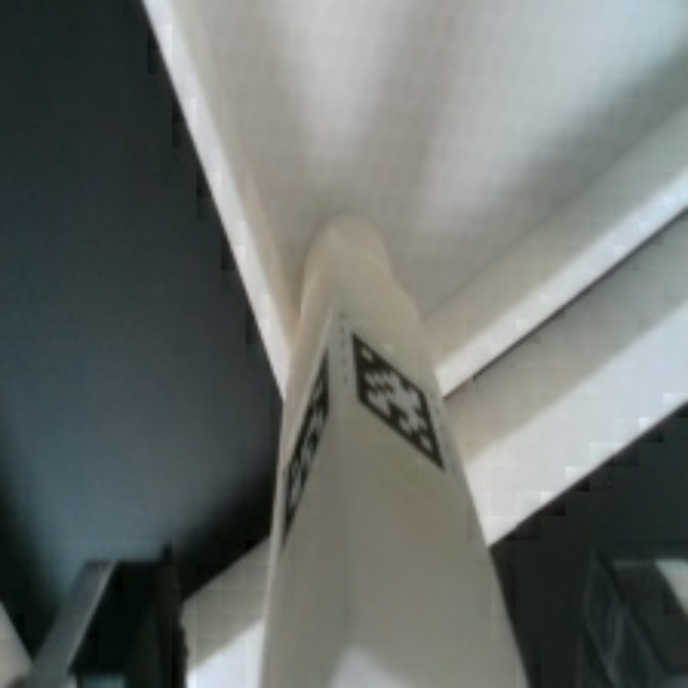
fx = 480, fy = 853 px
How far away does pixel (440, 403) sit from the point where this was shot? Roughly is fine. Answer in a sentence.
In this image, the depth of pixel (440, 403) is roughly 12 centimeters.
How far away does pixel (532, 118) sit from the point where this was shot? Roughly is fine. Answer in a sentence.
In this image, the depth of pixel (532, 118) is roughly 17 centimeters.
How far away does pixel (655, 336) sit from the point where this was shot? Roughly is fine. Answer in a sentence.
In this image, the depth of pixel (655, 336) is roughly 17 centimeters.
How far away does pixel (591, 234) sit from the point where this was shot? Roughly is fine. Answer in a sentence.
In this image, the depth of pixel (591, 234) is roughly 16 centimeters.
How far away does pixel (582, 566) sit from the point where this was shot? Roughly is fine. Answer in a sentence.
In this image, the depth of pixel (582, 566) is roughly 22 centimeters.
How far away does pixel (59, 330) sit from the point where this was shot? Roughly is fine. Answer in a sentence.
In this image, the depth of pixel (59, 330) is roughly 18 centimeters.
